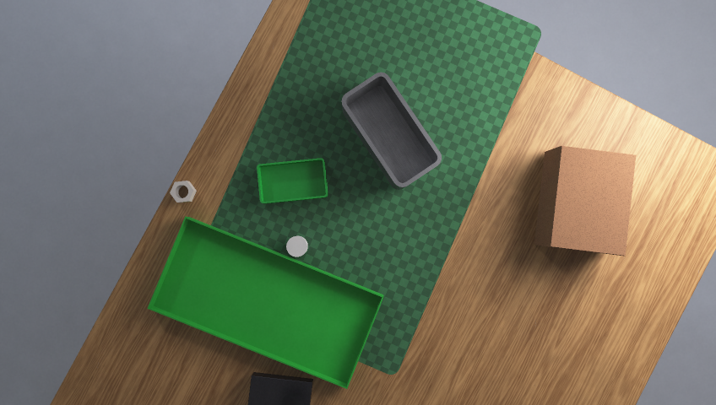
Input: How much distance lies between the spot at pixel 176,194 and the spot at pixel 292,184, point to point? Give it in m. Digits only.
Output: 0.180
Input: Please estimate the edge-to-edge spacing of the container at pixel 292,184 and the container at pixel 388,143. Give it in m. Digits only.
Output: 0.066
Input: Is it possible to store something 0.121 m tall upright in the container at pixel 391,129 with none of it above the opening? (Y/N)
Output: N
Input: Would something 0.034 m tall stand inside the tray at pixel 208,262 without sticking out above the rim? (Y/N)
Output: N
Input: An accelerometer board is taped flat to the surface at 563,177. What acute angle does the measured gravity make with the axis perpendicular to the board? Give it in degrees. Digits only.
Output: 0
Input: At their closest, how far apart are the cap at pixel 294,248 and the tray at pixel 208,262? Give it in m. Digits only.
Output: 0.005
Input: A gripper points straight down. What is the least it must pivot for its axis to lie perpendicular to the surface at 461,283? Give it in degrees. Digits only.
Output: 0
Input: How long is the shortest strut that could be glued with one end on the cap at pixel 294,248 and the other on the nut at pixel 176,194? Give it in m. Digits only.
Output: 0.165
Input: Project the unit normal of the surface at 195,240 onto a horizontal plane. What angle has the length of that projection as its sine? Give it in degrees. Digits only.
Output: 0
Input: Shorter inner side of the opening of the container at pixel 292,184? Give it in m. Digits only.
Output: 0.056
